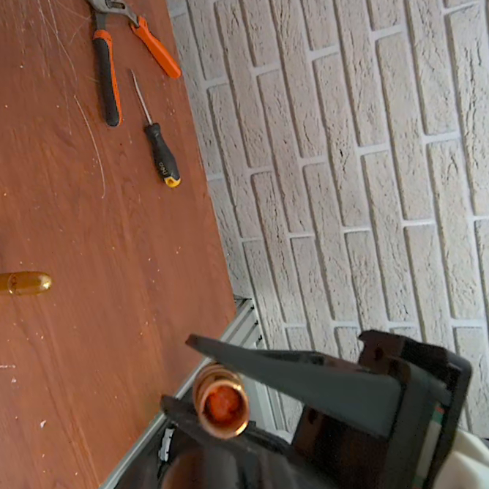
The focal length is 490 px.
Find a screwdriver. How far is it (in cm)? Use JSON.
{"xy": [165, 162], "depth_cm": 68.7}
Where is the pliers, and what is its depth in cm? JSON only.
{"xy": [106, 4], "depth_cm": 61.7}
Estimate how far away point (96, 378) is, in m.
0.548
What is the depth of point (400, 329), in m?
0.792
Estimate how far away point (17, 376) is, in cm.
46.3
